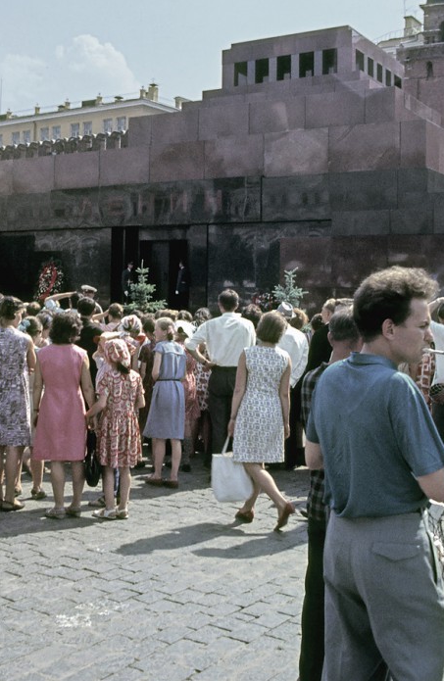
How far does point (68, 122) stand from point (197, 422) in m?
71.5

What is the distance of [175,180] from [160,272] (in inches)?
94.7

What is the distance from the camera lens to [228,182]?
20.5 m

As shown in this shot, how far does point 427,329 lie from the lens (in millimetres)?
2840

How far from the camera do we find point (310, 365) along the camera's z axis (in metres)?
6.86

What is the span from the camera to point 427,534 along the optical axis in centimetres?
274

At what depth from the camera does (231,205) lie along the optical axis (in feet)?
66.8

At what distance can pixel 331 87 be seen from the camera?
940 inches

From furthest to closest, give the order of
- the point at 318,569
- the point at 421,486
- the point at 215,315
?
the point at 215,315 → the point at 318,569 → the point at 421,486

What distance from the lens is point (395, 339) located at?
2764mm

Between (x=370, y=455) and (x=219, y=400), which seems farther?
(x=219, y=400)

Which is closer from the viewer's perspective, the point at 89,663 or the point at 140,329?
the point at 89,663

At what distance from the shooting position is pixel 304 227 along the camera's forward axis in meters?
19.4

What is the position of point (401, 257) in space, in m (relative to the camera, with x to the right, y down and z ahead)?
(3.66, -1.70, 17.70)

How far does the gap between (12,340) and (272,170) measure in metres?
13.7

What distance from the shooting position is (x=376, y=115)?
65.5ft

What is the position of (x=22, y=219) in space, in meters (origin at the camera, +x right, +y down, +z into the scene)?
(-5.46, -3.30, 23.62)

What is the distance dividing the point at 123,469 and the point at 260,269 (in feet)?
42.6

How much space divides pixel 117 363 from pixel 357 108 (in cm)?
1458

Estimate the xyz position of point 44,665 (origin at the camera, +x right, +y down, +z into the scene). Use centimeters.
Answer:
(-86, 157, 426)

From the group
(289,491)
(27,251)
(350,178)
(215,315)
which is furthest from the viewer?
(27,251)

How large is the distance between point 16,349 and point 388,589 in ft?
17.5
